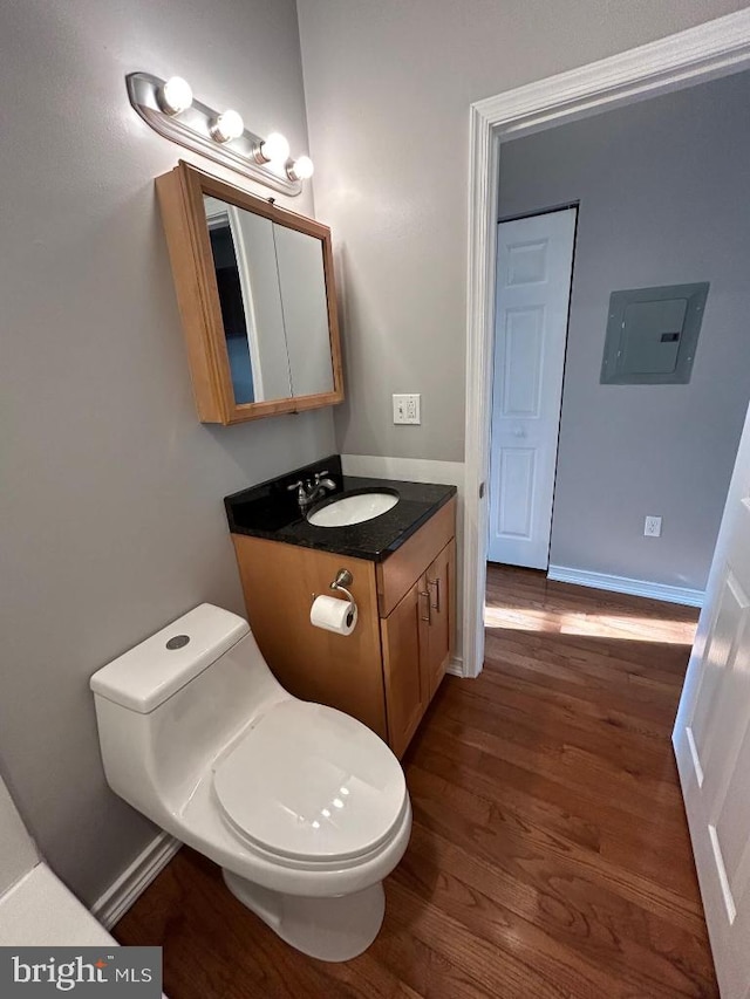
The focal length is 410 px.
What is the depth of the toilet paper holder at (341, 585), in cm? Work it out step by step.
Endpoints: (342, 568), (342, 598)
Physical span ≈ 8.4 cm
Span in the image = 598 - 568 = 30 px
Distance from the camera = focal length · physical span / span in the image = 410 · 8.4 / 30 = 114.8 cm
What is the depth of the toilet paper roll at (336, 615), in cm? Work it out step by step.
Endpoints: (310, 609), (357, 620)
Physical span ≈ 12.7 cm
Span in the image = √((357 - 310)² + (620 - 609)²) = 48 px
Distance from the camera = focal length · physical span / span in the image = 410 · 12.7 / 48 = 108.5 cm
